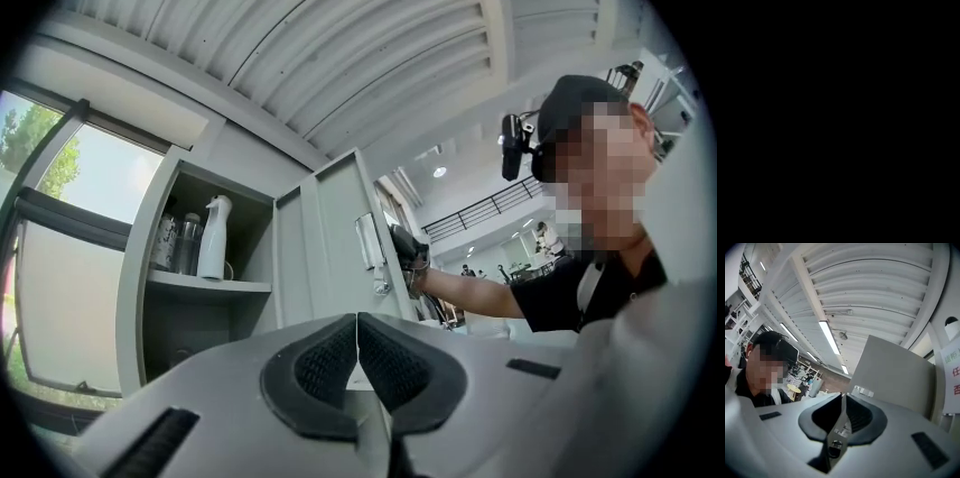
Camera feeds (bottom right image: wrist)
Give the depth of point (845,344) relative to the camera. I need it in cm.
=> Approximately 224.6 cm.
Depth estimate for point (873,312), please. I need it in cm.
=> Approximately 101.2 cm.
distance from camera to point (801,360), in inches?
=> Approximately 205.6 in.
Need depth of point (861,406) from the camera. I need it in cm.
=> Approximately 6.9 cm.
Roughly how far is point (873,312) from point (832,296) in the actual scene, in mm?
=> Approximately 840 mm.
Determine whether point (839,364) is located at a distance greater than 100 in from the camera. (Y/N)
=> Y.
